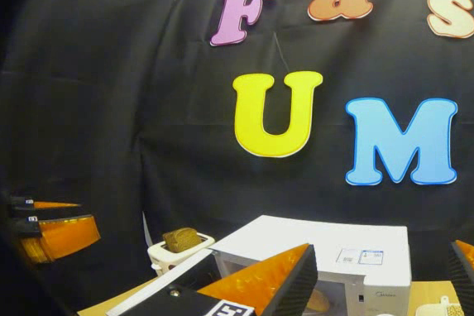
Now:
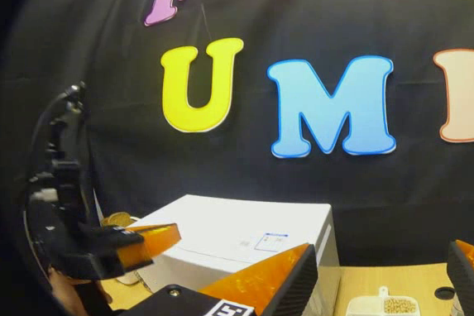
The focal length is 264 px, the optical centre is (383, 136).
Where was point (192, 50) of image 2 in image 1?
[268, 78]
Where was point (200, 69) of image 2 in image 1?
[277, 97]
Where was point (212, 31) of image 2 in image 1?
[288, 62]
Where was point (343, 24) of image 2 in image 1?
[415, 67]
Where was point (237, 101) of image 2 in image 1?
[314, 131]
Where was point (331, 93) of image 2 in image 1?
[403, 130]
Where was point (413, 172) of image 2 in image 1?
[469, 200]
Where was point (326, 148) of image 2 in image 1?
[396, 178]
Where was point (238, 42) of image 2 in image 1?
[317, 76]
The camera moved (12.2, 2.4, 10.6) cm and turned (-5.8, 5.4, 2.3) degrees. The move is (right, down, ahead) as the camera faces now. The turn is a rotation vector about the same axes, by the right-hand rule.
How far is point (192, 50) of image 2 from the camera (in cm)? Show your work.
In image 1: (268, 78)
Lens distortion: too large to triangulate
Depth by eye ≈ 61.1 cm
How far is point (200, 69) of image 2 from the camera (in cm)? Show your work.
In image 1: (277, 97)
Lens distortion: too large to triangulate
Depth by eye ≈ 62.1 cm
